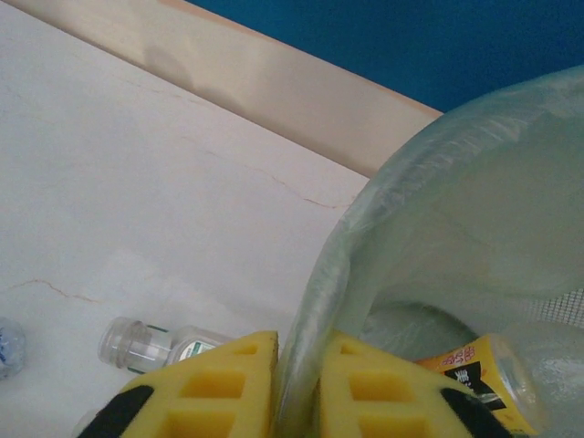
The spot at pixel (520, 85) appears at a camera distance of 131 mm.
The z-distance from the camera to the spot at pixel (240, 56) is 400 mm.
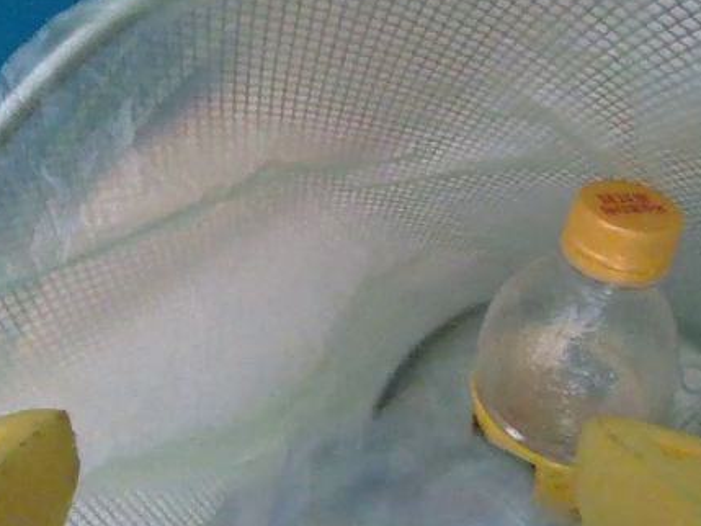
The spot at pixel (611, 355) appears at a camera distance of 200 mm.
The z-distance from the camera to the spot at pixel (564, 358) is 209 mm.
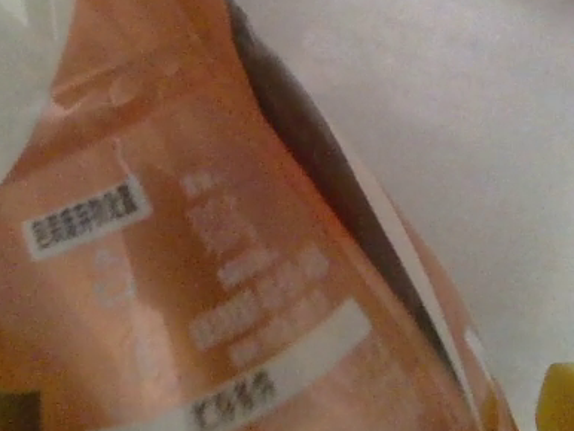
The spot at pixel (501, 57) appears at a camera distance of 91 mm.
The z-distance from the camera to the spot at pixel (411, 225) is 97 mm.
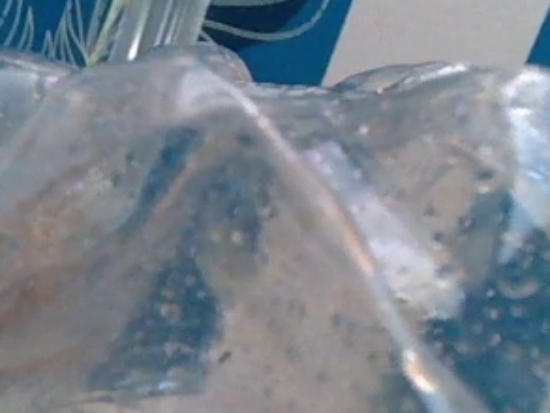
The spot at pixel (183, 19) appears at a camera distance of 509 mm.
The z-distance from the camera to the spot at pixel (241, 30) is 504 mm.
